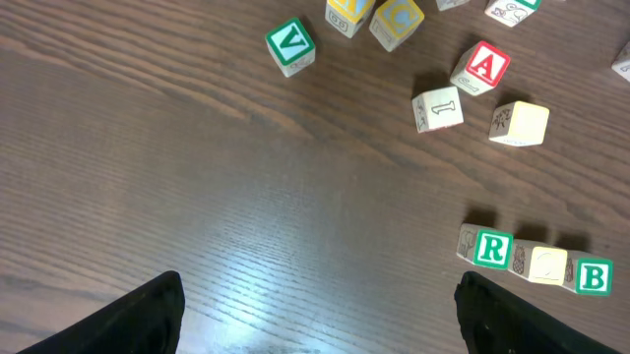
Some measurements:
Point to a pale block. (438, 109)
